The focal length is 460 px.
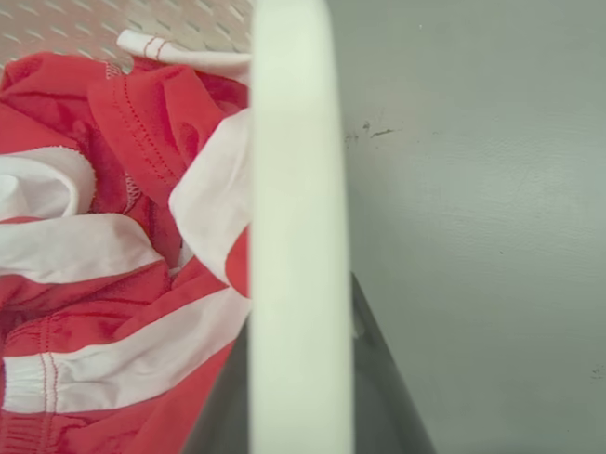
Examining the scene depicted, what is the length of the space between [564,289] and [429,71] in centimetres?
18.3

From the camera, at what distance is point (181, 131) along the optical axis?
161 mm

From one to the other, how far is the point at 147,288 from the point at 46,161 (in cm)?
5.7

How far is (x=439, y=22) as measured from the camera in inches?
13.11

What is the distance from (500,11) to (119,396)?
1.125 ft

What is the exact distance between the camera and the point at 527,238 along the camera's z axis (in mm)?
317

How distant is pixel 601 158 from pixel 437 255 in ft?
0.43

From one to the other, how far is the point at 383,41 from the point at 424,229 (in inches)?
5.46

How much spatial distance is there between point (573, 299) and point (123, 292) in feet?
0.95

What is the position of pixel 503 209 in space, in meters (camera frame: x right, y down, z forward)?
(0.145, -0.013, 0.324)

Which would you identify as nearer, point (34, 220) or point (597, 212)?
point (34, 220)

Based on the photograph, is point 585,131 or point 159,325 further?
point 585,131

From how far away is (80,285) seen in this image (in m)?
0.16

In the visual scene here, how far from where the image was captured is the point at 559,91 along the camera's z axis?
0.32 meters

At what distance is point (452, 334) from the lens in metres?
0.32

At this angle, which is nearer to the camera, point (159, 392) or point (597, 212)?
point (159, 392)

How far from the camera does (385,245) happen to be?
34.4cm

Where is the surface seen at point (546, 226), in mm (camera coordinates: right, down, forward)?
(173, -1, 315)

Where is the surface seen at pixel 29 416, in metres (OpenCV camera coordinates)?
(-0.085, 0.059, 0.139)

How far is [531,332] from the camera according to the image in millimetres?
311

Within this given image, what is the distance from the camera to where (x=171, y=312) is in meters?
0.15
